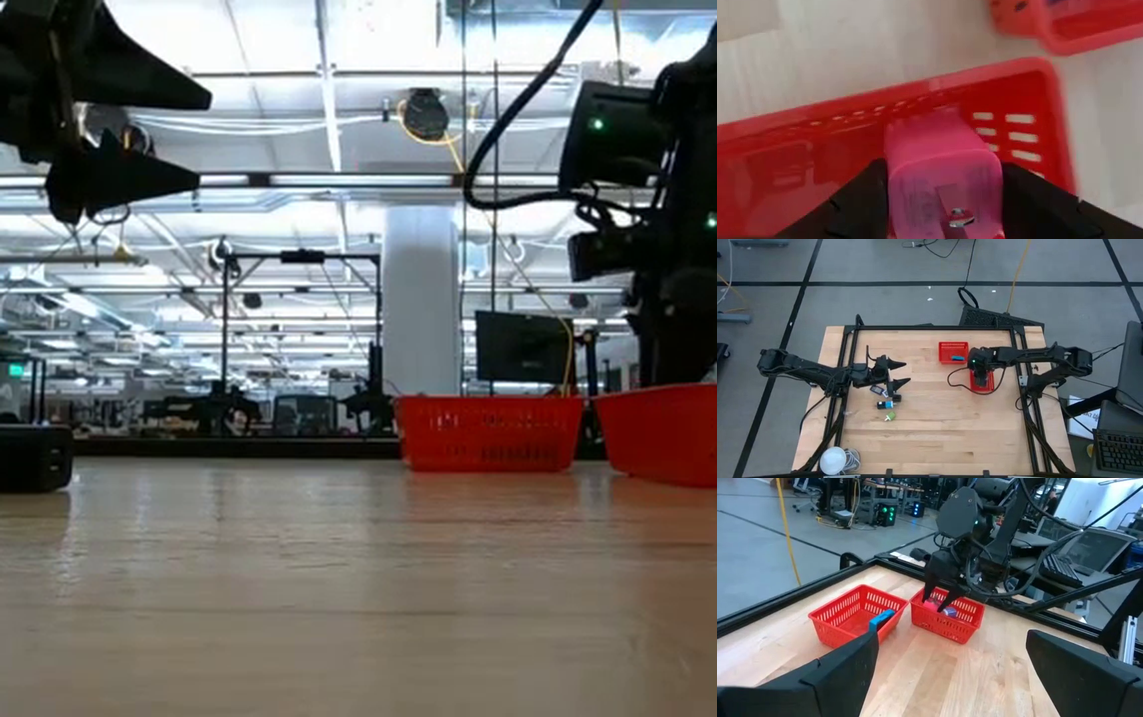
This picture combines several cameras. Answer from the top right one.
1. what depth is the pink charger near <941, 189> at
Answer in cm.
Roughly 9.0 cm.
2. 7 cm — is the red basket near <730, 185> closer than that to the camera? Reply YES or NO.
NO.
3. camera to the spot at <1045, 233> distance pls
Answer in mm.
Roughly 73 mm.
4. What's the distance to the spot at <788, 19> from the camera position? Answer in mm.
Roughly 135 mm.
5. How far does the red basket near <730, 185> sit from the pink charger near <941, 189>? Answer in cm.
Roughly 9.9 cm.
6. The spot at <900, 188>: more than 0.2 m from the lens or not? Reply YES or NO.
NO.
